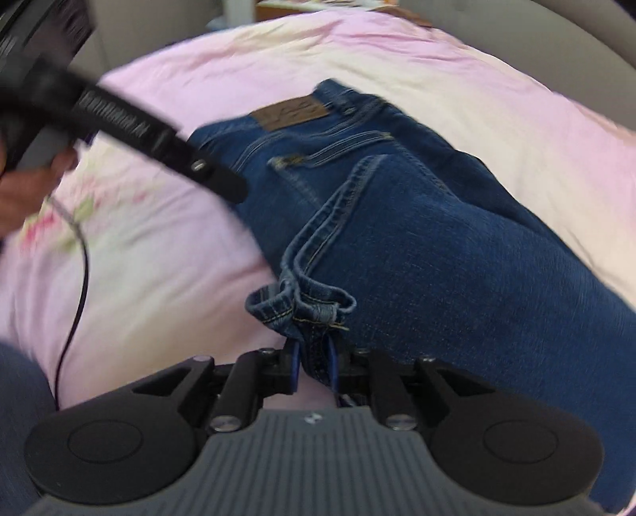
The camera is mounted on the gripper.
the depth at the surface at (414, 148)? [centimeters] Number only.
27.1

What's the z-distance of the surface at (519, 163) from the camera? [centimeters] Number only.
30.6

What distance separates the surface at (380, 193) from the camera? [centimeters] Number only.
19.8

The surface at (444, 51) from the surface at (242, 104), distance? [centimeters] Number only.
49.2

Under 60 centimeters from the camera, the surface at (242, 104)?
Yes.

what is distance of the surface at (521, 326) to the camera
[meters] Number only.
0.148

